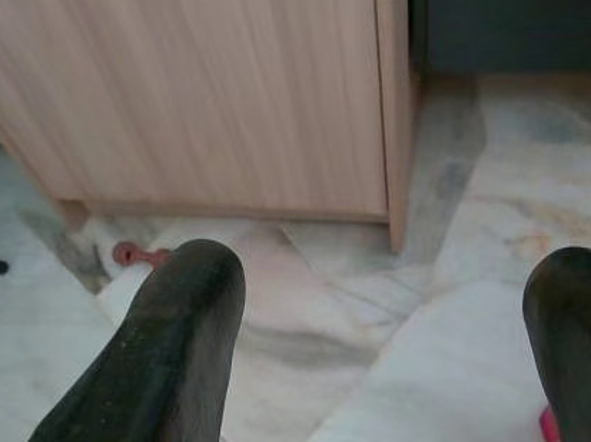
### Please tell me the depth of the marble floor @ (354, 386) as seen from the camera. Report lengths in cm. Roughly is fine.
About 76 cm.

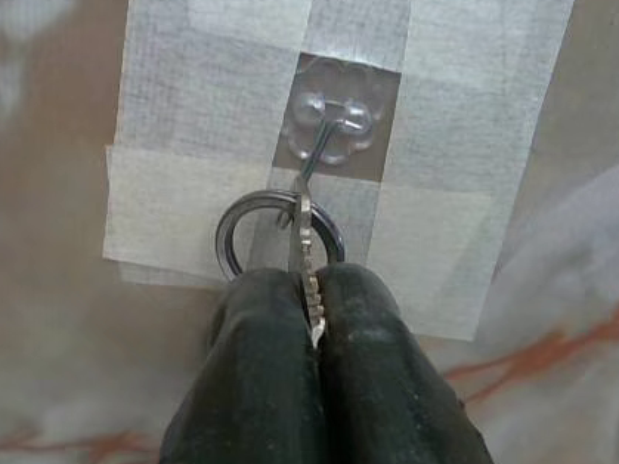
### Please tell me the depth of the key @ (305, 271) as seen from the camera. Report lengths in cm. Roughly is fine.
About 11 cm.

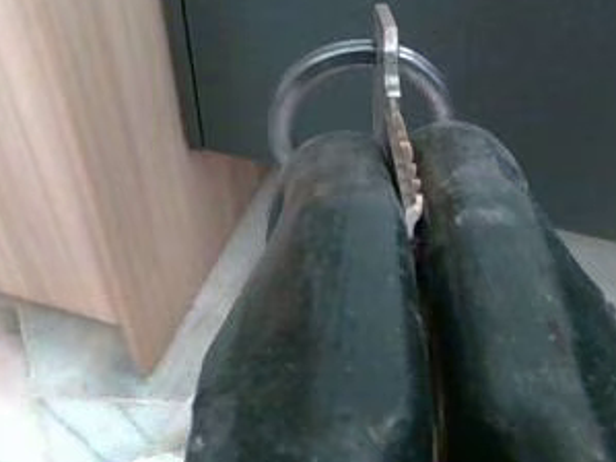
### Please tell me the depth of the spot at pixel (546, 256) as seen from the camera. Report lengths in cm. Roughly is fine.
About 7 cm.

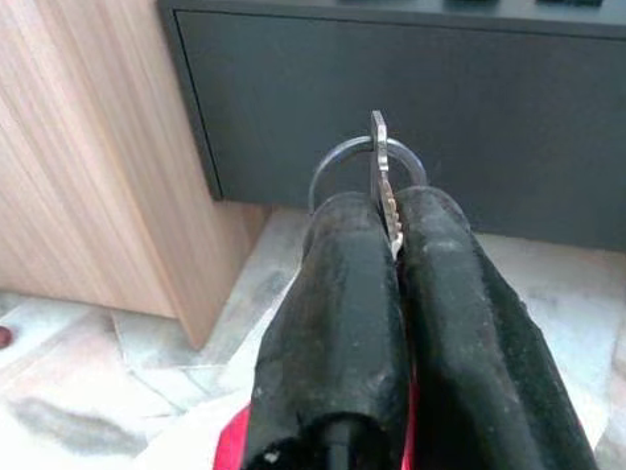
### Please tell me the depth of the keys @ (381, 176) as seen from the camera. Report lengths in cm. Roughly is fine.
About 10 cm.

